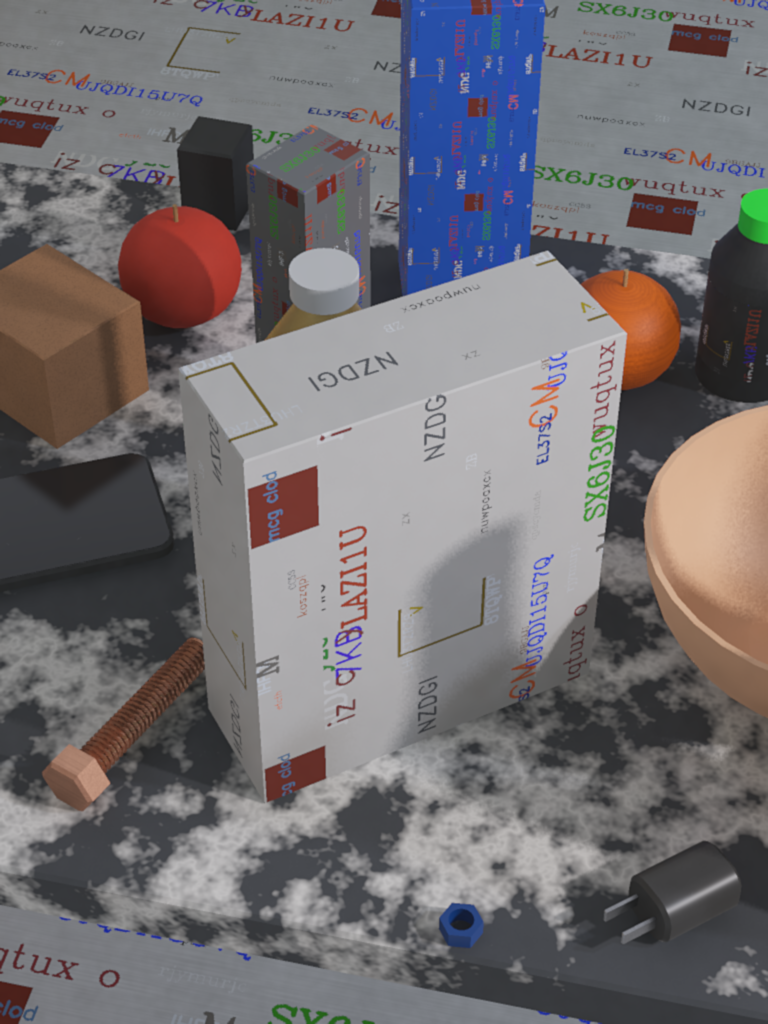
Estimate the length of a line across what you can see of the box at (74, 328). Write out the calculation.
Real size ≈ 9.4 cm
Edge pixels: (74, 261), (74, 437)
Size in pixels = 437 - 261 = 176 px
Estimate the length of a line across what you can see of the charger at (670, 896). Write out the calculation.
Real size ≈ 2.9 cm
Edge pixels: (655, 865), (687, 930)
Size in pixels = √((687 - 655)² + (930 - 865)²) = 72 px
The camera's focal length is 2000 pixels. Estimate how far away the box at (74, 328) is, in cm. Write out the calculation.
Depth = focal length × real size / size in pixels = 2000 × 9.4 / 176 = 106.8 cm
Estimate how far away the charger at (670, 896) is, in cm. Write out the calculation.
Depth = focal length × real size / size in pixels = 2000 × 2.9 / 72 = 80.6 cm
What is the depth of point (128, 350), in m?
1.05
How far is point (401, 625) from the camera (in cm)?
84.7
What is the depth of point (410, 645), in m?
0.86
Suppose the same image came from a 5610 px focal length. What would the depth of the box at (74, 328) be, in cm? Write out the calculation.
Depth = focal length × real size / size in pixels = 5610 × 9.4 / 176 = 299.6 cm
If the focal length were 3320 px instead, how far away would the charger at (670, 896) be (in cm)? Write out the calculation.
Depth = focal length × real size / size in pixels = 3320 × 2.9 / 72 = 133.7 cm
